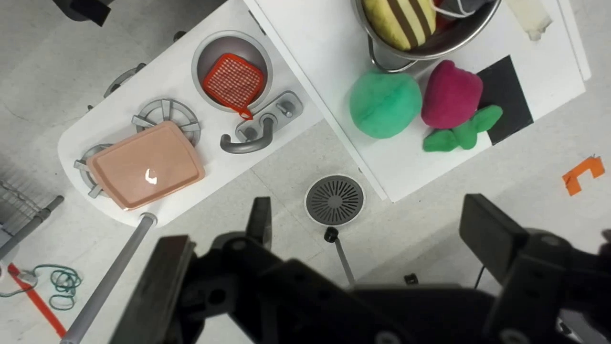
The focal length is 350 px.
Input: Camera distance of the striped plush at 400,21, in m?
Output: 0.291 meters
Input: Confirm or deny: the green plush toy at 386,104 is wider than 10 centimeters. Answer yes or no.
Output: no
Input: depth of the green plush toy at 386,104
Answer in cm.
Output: 31.5 centimeters
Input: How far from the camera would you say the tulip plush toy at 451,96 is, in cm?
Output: 33.0 centimeters
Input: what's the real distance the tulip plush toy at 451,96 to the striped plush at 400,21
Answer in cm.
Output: 8.8 centimeters
